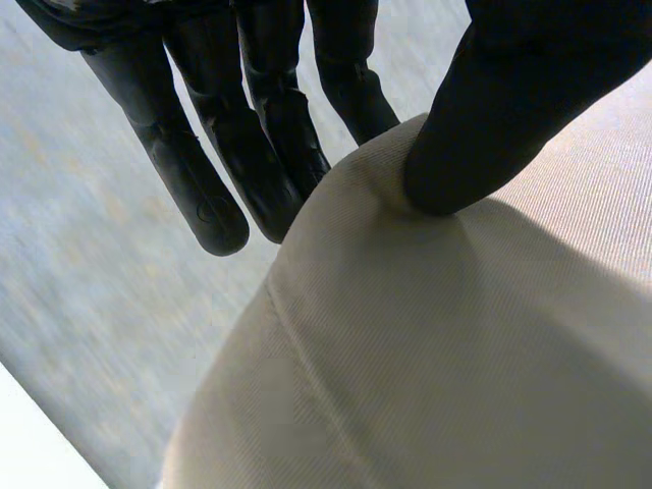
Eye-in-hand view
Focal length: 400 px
### depth from camera for the spot at pixel (120,375)
a: 18.4 centimetres b: 127.3 centimetres c: 35.0 centimetres d: 66.7 centimetres
d

### Along the viewing direction, how far away is the spot at pixel (199,335)?
a: 143.4 centimetres b: 70.2 centimetres
b

### Please determine whether the spot at pixel (436,38) is closer to the camera than the spot at pixel (134,156).
a: Yes b: No
b

### Give me the direct distance from the spot at pixel (236,294) to the spot at pixel (225,321).
a: 11.1 centimetres b: 5.1 centimetres
b

### Let me know the depth of the spot at pixel (158,201).
a: 38.8 centimetres b: 67.4 centimetres
b

### i need the depth for the spot at pixel (225,321)
a: 111.2 centimetres b: 71.4 centimetres
b

### Tell me how far into the scene the spot at pixel (236,294) sits, measured from the camera.
a: 120.0 centimetres b: 200.6 centimetres c: 71.9 centimetres
c

